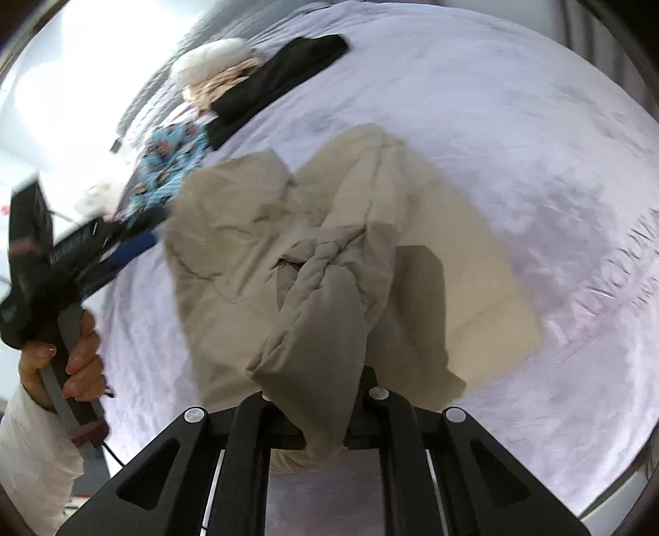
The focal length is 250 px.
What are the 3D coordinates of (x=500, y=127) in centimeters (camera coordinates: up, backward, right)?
(19.2, -21.6, 22.4)

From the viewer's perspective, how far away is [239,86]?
0.559 meters

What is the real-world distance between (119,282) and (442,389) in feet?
2.973

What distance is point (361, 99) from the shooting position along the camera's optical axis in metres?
0.365

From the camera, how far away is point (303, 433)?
7.0 cm

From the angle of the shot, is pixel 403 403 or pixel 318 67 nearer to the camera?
pixel 403 403

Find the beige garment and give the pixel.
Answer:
(313,231)

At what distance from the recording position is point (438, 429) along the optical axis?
6.3 cm

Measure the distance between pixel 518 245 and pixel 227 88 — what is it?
3.482ft

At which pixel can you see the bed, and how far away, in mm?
[515, 136], 203 mm

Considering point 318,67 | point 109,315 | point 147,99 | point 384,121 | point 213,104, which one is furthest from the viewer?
point 147,99

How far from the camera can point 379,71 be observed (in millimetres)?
376

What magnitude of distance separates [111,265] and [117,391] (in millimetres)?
626

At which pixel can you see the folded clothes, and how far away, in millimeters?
[284, 70], 519 millimeters

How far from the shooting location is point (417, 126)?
0.280m

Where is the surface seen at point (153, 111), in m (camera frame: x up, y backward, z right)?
(1.118, -1.117, -1.115)

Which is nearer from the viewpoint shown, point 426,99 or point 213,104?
point 426,99

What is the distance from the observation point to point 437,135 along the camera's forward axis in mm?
260

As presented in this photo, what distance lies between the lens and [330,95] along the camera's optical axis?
0.419 meters

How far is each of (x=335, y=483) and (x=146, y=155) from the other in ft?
3.392
